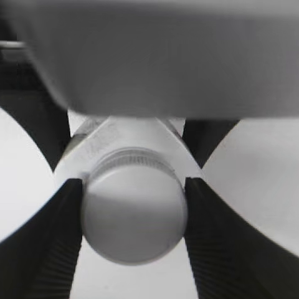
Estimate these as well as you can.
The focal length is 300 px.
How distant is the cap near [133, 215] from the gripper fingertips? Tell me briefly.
Close to 0.6 inches.
